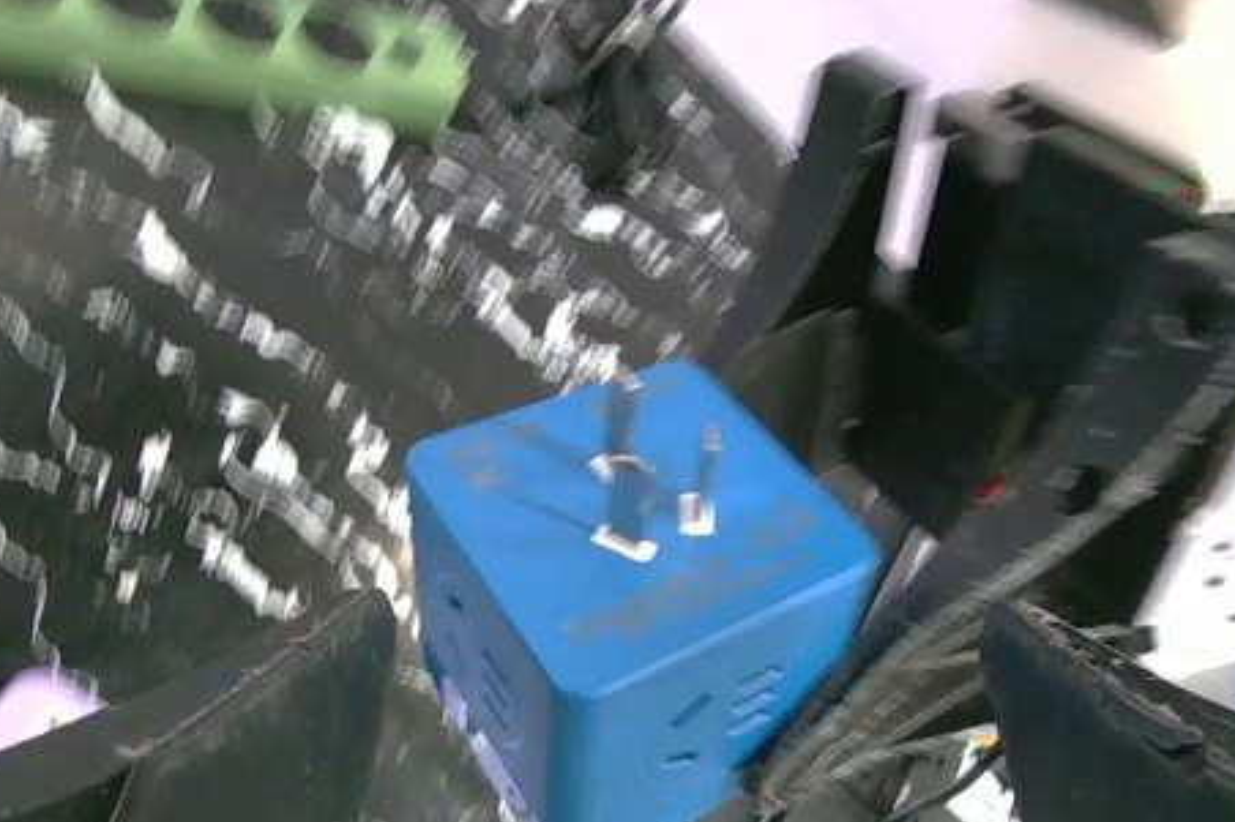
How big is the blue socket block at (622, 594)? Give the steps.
True span ≈ 7.8 cm
Endpoints: (445, 695), (818, 484)
Apparent span = √((818 - 445)² + (695 - 484)²) = 429 px
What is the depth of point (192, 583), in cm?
42.9
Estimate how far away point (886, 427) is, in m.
0.254
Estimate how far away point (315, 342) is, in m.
0.495
